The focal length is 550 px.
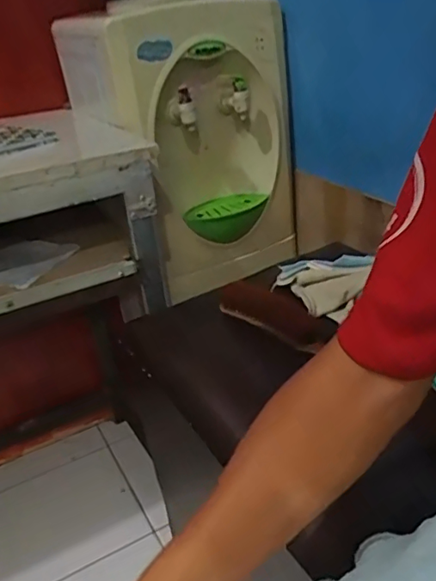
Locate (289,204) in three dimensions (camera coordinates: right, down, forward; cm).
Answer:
(13.9, -16.5, 106.5)

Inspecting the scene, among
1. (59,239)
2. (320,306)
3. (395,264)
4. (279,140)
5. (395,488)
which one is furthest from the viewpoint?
(279,140)

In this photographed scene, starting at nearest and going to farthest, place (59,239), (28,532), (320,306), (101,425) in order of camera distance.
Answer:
1. (320,306)
2. (59,239)
3. (28,532)
4. (101,425)

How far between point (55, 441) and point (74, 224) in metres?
0.676

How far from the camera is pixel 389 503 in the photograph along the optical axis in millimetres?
466

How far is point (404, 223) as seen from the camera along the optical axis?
1.015ft

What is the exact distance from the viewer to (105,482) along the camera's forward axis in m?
1.282

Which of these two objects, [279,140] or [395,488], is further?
[279,140]

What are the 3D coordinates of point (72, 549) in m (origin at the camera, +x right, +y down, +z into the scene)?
(-0.295, 0.528, 1.121)

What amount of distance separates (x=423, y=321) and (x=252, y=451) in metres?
0.131

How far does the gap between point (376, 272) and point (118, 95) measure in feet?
2.315

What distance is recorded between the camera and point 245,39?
0.938 metres

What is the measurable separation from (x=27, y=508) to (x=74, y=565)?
0.214m

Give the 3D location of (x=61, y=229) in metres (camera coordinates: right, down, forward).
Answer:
(-0.249, -0.098, 0.899)

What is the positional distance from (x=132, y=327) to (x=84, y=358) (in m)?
0.568

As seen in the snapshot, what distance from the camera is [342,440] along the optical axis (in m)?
0.337

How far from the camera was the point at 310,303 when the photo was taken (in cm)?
69.7

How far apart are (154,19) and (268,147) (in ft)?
0.935

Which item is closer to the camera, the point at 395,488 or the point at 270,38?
the point at 395,488

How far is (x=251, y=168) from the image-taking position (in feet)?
3.379

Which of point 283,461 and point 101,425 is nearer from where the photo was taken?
point 283,461

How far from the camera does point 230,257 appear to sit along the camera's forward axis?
3.402 ft

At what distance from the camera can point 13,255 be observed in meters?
0.899
